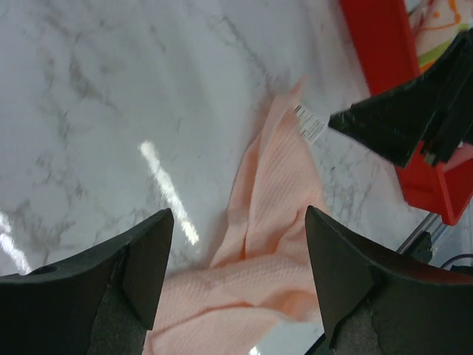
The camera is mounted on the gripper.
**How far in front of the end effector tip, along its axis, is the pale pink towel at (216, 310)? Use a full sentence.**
The along-axis distance from the fingertips to the pale pink towel at (216, 310) works out to 0.6 centimeters.

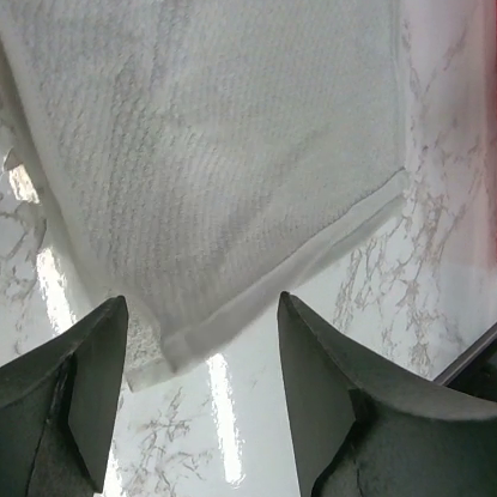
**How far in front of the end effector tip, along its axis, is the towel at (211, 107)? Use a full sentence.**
The along-axis distance from the fingertips to the towel at (211, 107) works out to 11.3 centimeters.

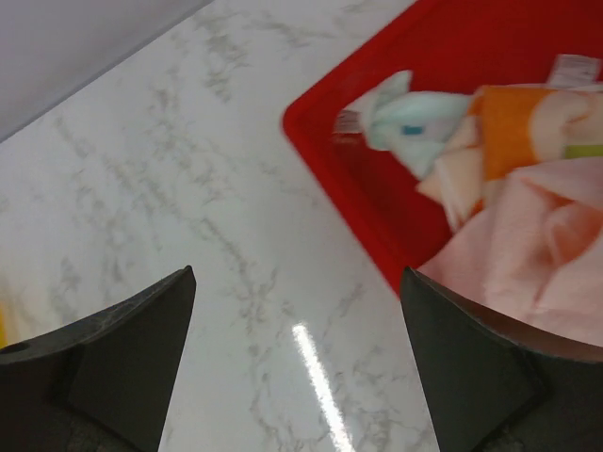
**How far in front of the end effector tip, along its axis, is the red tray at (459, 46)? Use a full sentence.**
The along-axis distance from the fingertips to the red tray at (459, 46) works out to 28.2 centimeters.

